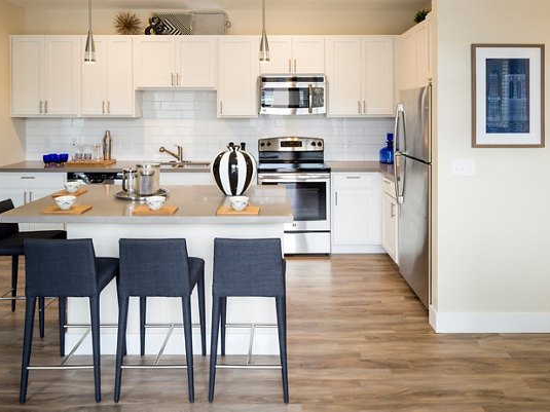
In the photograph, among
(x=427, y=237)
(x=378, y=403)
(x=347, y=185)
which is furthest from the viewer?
(x=347, y=185)

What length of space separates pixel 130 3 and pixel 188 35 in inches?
27.7

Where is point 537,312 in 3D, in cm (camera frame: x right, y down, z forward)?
(174, 71, 450)

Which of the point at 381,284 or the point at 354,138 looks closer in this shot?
the point at 381,284

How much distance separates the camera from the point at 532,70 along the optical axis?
14.3 feet

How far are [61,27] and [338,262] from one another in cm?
393

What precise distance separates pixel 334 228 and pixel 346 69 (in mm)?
1676

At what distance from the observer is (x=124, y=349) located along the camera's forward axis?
3.91 meters

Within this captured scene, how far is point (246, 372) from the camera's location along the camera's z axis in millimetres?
3796

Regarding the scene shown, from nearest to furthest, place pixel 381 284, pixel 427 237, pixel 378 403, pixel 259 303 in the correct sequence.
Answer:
pixel 378 403 → pixel 259 303 → pixel 427 237 → pixel 381 284

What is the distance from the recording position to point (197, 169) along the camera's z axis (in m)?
6.84

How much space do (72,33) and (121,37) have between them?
70 centimetres

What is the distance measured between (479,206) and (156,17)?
4.17 m

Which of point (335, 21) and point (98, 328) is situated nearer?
point (98, 328)

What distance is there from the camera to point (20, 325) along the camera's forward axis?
4640 millimetres

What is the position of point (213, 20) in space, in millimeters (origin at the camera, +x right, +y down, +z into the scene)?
(-651, -1965, 7117)

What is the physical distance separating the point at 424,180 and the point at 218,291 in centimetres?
204

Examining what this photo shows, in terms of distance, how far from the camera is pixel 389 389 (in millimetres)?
3524

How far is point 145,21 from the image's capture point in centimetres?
731

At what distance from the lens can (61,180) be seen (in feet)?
22.4

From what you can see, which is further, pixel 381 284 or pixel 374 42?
pixel 374 42

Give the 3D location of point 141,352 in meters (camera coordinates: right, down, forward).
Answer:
(-0.80, 0.88, 4.03)

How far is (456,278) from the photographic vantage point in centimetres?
450
